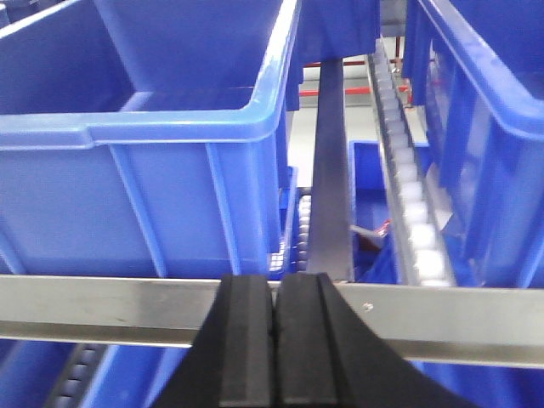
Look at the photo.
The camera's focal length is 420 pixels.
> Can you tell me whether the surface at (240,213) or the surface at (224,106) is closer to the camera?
The surface at (240,213).
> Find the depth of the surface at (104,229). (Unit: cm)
34.3 centimeters.
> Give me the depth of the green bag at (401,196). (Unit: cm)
Not visible.
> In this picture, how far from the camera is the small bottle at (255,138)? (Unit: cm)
No small bottle visible.
